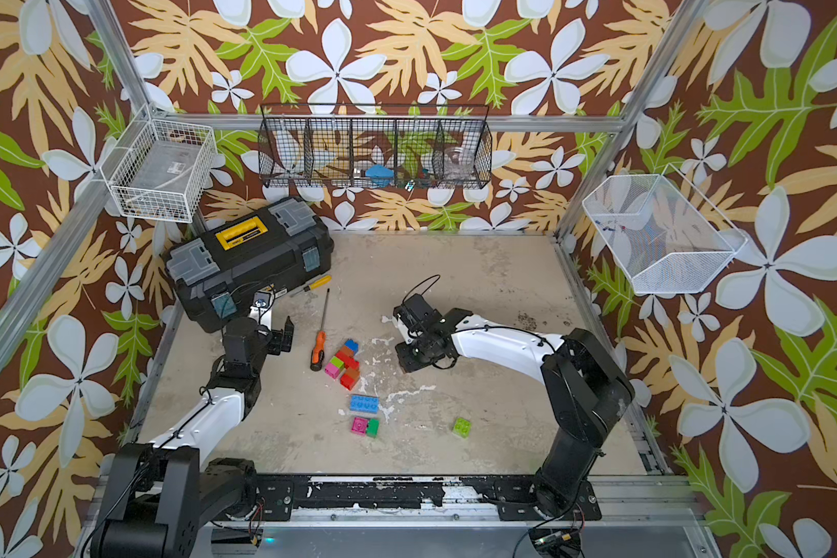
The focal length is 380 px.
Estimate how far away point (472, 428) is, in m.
0.845
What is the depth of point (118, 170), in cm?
78.5
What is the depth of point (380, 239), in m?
1.226
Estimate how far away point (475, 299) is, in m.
1.080
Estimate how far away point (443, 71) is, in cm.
86.3
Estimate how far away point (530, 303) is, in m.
1.066
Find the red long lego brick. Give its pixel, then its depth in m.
(349, 361), 0.923 m
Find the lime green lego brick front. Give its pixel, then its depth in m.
(462, 427), 0.837 m
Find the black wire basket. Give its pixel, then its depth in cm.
(376, 146), 102.1 cm
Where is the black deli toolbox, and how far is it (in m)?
(228, 270), 0.903 m
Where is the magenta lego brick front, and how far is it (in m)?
(359, 426), 0.835 m
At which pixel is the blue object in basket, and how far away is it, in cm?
(380, 175), 96.2 cm
